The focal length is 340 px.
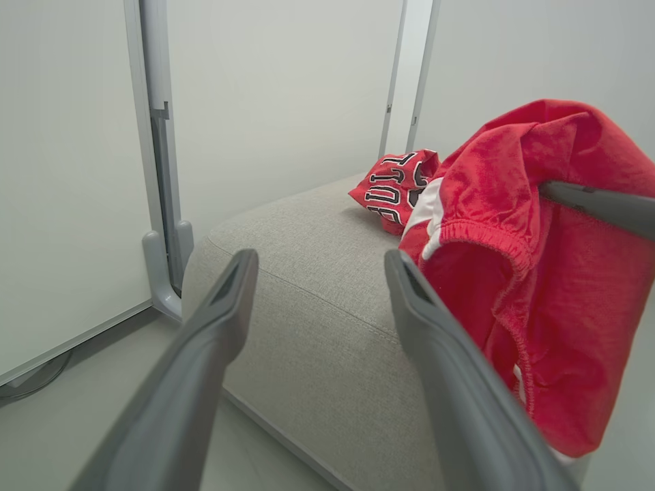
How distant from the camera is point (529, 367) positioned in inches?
8.79

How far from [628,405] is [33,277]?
1.140 meters

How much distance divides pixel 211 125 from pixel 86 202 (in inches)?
11.75

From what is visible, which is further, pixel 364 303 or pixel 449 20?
pixel 449 20

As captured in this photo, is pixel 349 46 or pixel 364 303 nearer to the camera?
pixel 364 303

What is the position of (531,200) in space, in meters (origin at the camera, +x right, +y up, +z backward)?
(0.123, 0.027, -0.196)

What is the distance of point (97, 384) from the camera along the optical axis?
64.2cm

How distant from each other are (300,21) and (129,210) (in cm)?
63.2

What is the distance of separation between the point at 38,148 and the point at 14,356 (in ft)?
1.165

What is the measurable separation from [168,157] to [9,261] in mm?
319

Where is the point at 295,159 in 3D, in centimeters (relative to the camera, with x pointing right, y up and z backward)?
(-9.9, 26.7, -102.2)

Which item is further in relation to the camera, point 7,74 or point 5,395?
point 5,395

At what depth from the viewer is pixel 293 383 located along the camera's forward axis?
1.333ft

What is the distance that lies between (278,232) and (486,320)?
12.61 inches

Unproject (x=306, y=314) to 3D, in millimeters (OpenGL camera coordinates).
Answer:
(-23, -78, -382)

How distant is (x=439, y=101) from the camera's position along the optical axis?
48.69 inches

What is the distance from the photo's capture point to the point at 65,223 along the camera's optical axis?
1.834 ft

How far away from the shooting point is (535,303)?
0.723ft

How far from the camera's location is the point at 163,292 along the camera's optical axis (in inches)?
30.27

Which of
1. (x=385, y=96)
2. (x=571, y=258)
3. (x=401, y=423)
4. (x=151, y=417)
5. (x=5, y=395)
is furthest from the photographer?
(x=385, y=96)

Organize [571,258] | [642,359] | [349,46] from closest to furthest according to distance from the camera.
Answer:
[571,258], [642,359], [349,46]

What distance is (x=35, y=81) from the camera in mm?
462

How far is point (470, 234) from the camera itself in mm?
193
